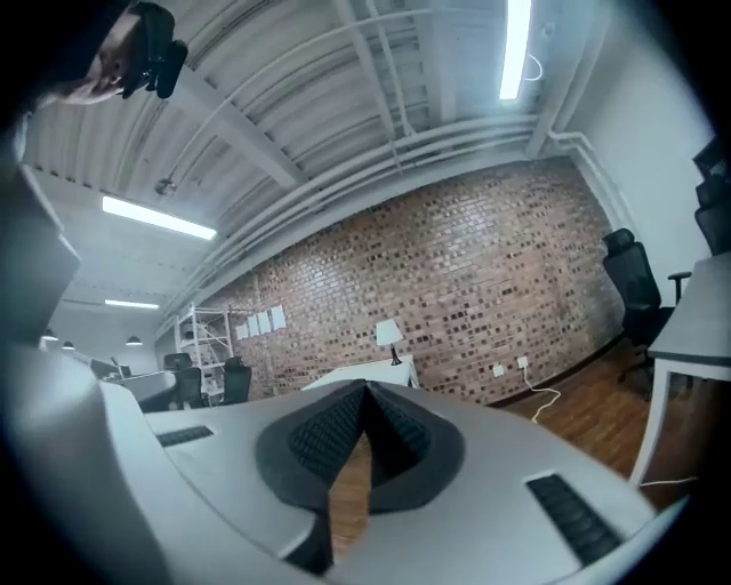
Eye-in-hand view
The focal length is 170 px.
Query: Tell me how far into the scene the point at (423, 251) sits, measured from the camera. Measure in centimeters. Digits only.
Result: 156
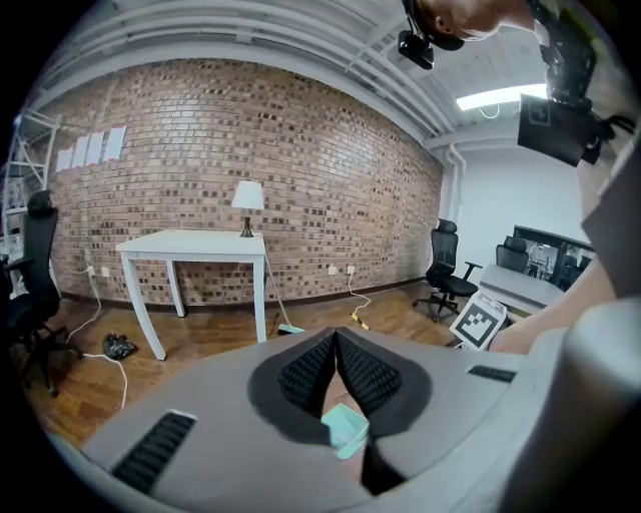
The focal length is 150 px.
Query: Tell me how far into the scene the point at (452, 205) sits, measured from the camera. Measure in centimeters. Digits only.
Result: 206
